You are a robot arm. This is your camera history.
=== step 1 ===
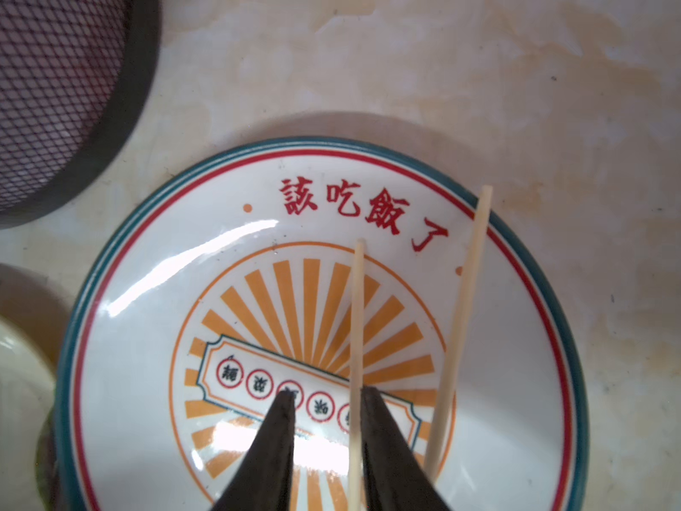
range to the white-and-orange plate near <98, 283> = 11.1 cm
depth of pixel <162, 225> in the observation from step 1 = 11.3 cm
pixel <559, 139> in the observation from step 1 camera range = 13.0 cm
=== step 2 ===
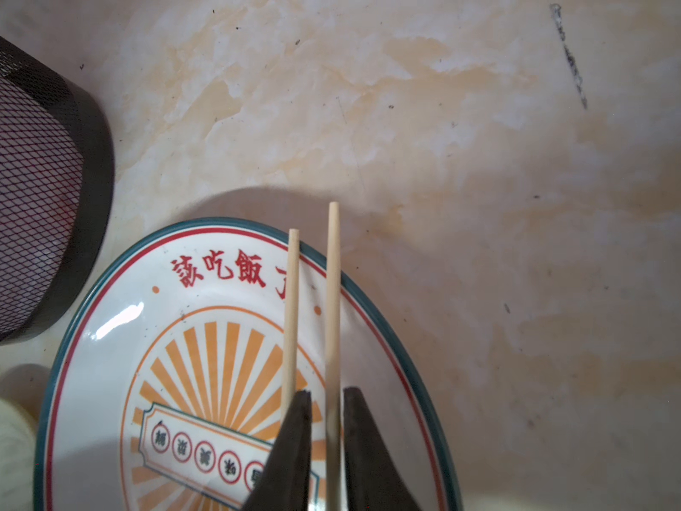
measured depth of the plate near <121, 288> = 14.2 cm
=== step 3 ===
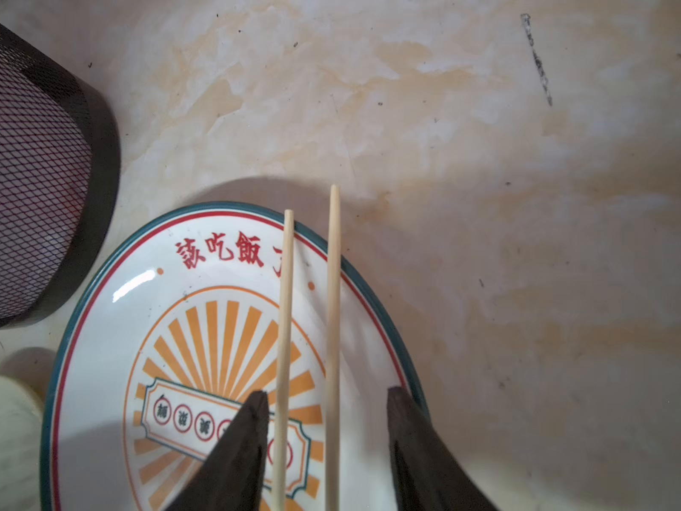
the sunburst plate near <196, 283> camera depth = 15.0 cm
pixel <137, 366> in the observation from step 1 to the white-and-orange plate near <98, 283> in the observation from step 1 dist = 3.9 cm
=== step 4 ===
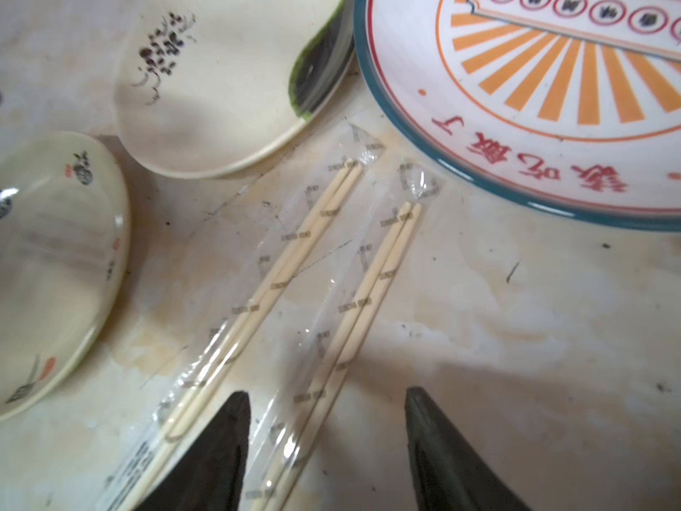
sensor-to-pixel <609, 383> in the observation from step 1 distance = 13.0 cm
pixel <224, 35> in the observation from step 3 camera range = 18.0 cm
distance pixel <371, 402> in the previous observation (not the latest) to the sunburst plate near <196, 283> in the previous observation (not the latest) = 10.6 cm
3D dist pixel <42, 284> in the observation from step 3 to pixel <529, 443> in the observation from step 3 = 26.8 cm
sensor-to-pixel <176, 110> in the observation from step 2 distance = 17.3 cm
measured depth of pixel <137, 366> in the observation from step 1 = 12.3 cm
